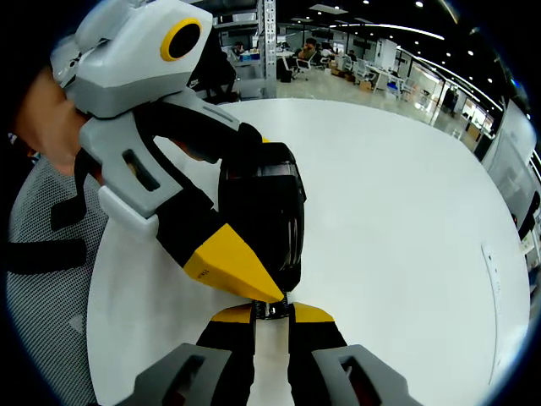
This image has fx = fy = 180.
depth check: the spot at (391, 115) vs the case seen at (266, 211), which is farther The spot at (391, 115), it's more distant.
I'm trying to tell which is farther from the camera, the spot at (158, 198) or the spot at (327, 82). The spot at (327, 82) is further away.
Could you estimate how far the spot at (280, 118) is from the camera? It's about 0.306 meters away.
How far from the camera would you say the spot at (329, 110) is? Roughly 0.335 meters from the viewpoint.
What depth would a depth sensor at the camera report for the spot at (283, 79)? Maybe 3.051 meters.
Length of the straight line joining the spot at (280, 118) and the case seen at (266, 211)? About 0.281 meters apart.
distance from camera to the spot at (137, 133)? 0.067 meters or so.
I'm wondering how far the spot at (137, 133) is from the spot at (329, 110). It's about 0.382 meters.
